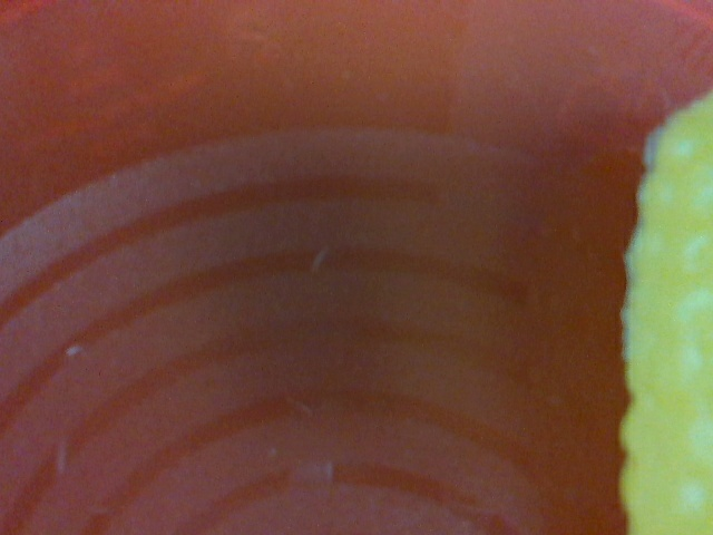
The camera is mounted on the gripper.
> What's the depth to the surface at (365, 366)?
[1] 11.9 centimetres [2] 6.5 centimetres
2
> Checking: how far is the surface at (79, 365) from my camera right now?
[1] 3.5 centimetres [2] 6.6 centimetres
2
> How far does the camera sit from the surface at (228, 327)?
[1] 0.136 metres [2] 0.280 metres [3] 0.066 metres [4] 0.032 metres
3
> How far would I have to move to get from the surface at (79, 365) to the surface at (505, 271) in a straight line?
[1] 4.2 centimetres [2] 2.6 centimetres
1
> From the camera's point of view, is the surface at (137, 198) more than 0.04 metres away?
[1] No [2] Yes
2
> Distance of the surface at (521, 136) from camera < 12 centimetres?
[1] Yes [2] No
1
